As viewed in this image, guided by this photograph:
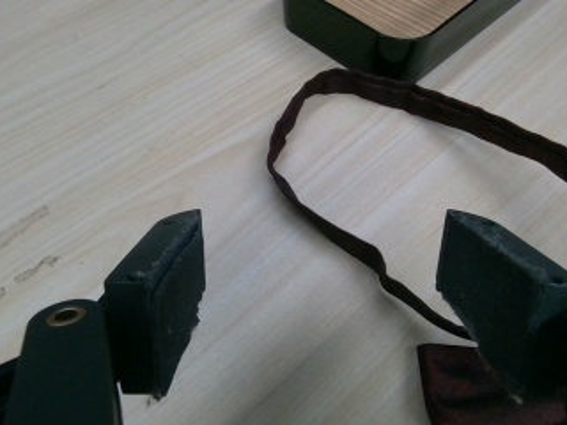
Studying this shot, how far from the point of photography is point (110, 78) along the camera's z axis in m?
0.215

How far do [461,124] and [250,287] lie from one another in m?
0.126

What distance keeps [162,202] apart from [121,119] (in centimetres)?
5.9

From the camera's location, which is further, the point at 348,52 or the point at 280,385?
the point at 348,52

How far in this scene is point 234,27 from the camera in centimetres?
23.3

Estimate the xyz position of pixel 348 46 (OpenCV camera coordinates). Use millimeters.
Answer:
(34, -86, 200)

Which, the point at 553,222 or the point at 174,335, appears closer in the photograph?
the point at 174,335

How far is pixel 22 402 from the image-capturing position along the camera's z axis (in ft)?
0.169

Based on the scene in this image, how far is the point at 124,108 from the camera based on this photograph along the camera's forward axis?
203mm

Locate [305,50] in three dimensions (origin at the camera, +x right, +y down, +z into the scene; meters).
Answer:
(0.013, -0.092, 0.219)

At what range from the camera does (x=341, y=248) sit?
15.8 centimetres

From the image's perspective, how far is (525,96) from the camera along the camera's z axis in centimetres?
19.5

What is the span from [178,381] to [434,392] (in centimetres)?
8.8

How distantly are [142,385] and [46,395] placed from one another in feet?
0.071

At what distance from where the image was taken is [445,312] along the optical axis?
14.4 centimetres

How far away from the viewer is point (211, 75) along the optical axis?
0.212m

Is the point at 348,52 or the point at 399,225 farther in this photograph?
the point at 348,52
